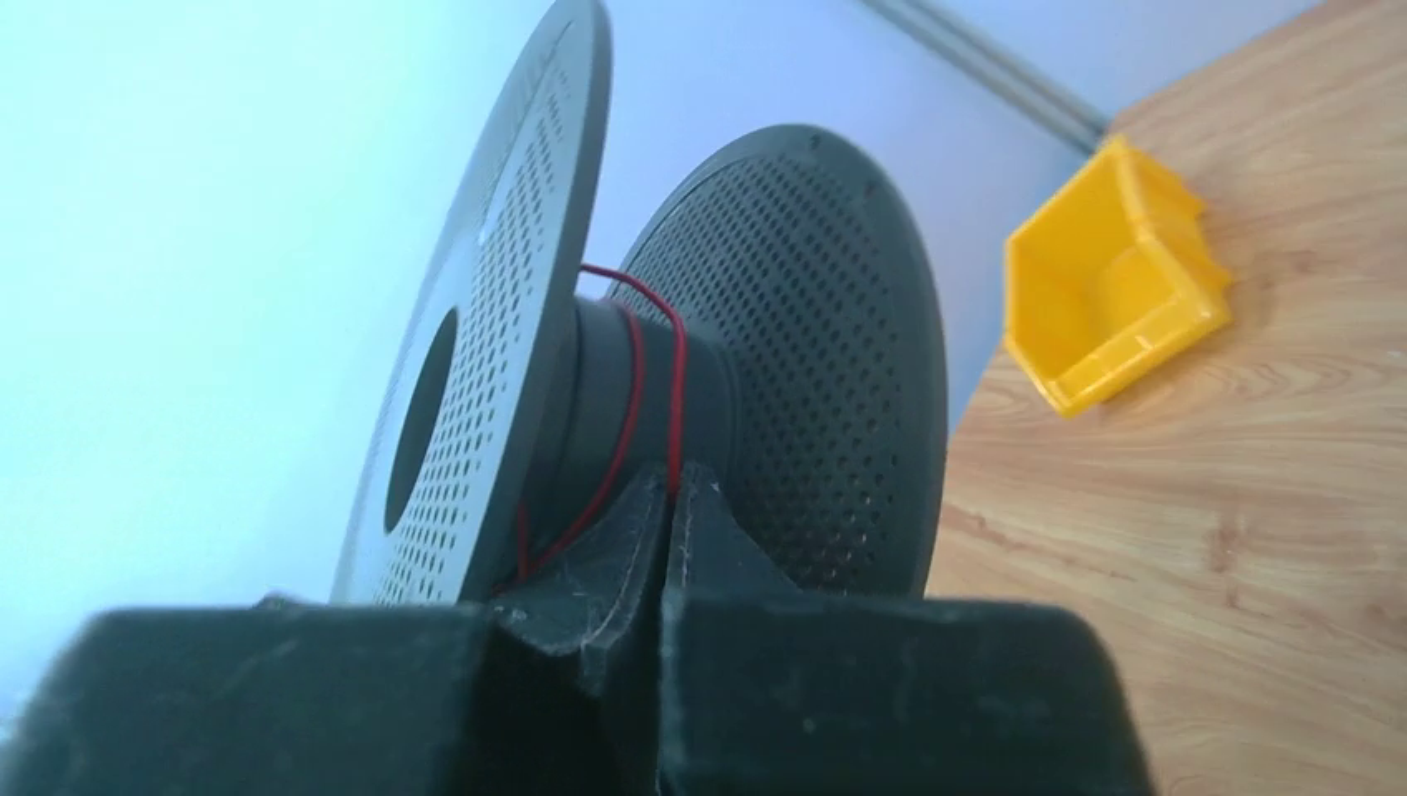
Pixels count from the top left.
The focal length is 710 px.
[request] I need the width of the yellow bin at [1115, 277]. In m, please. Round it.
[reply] 0.17 meters.
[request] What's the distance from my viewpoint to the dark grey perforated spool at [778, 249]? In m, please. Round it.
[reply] 0.16 meters.
